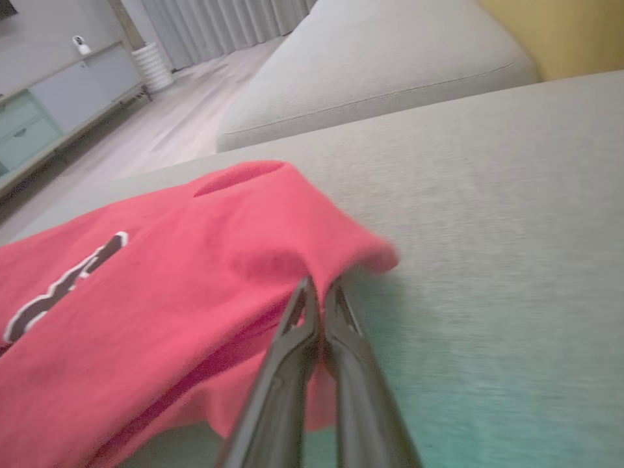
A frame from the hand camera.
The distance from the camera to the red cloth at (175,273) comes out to 14 centimetres.
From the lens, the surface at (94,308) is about 13 centimetres away.
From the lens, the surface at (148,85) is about 312 centimetres away.
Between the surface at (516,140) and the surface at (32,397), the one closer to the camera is the surface at (32,397).
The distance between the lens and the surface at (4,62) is 218 centimetres.
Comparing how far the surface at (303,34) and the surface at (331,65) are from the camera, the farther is the surface at (303,34).
